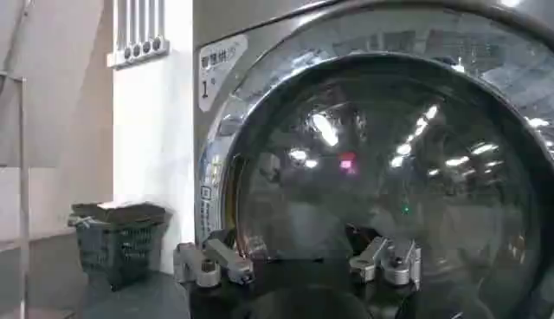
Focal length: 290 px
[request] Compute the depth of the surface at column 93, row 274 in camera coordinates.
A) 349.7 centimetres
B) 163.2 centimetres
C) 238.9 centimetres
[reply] B) 163.2 centimetres
